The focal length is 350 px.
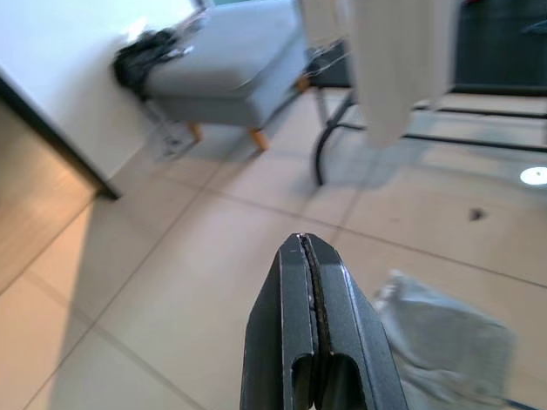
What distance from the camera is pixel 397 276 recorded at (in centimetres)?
82.4

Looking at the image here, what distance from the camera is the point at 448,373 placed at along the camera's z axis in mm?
670

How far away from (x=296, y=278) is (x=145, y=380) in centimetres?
95.8

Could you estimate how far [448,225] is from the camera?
89.3 centimetres

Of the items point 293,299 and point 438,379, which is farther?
point 438,379

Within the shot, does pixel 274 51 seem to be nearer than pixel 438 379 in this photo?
No

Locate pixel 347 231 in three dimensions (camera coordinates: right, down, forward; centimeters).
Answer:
(20.1, 7.3, 95.9)

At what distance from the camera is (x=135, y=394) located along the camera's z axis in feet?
2.845

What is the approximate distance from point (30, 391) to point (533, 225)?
1.353 metres

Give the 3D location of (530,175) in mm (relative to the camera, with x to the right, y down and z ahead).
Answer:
(667, -77, 915)

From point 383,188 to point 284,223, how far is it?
0.304 meters

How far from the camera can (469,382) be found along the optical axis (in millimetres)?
653

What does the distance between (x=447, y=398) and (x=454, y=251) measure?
1.109ft

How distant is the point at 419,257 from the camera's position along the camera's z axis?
864 mm

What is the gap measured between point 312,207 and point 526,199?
0.546 meters

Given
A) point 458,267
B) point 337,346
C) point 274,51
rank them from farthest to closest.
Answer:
point 274,51 → point 458,267 → point 337,346

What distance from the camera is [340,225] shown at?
0.980 meters

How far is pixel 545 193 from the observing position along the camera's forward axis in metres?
0.877

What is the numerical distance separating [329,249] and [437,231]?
0.891m

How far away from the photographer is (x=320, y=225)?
100.0 cm

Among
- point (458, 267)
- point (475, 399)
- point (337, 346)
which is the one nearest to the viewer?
point (337, 346)

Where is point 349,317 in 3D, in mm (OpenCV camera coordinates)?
(15, 23, 72)
